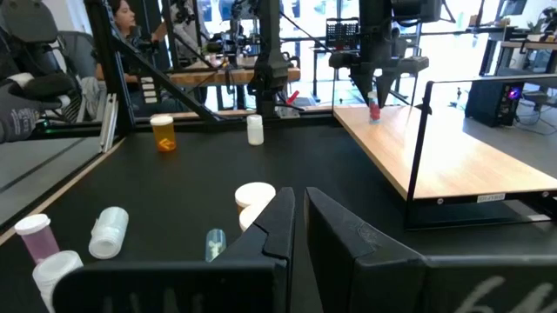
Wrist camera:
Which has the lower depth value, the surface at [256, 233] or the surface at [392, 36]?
the surface at [256, 233]
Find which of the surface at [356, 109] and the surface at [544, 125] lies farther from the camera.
the surface at [544, 125]
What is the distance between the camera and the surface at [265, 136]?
about 27.0 inches
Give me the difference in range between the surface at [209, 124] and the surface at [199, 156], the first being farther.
about 5.4 inches
